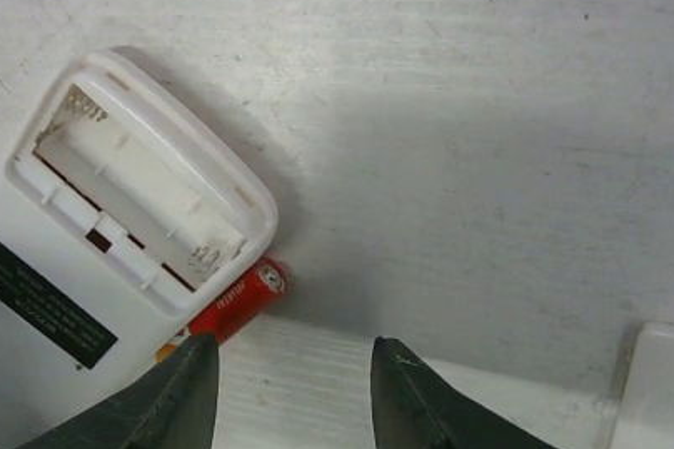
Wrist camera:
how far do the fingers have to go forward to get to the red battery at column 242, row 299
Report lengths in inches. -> ~0.4 inches.
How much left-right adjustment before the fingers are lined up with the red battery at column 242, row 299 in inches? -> 0.4 inches to the left.
